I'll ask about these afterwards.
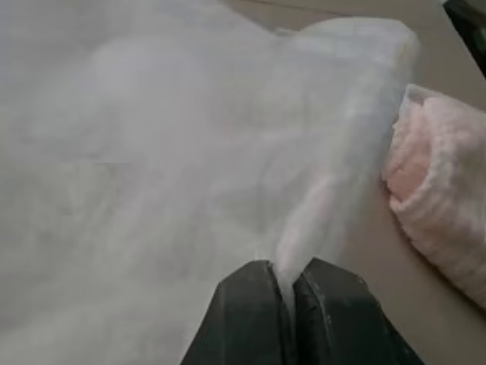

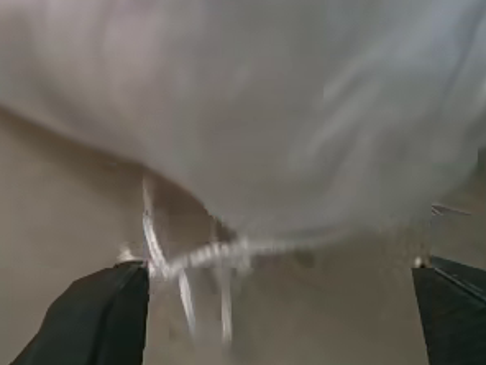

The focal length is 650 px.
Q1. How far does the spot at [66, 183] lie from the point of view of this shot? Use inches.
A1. 6.3in

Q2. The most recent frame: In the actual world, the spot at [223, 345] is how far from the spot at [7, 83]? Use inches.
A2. 3.2in

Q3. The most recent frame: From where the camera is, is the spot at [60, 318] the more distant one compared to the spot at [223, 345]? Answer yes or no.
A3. no

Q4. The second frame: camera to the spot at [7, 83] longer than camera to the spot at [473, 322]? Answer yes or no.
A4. yes

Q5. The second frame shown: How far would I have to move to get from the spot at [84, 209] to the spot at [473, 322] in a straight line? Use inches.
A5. 4.1in

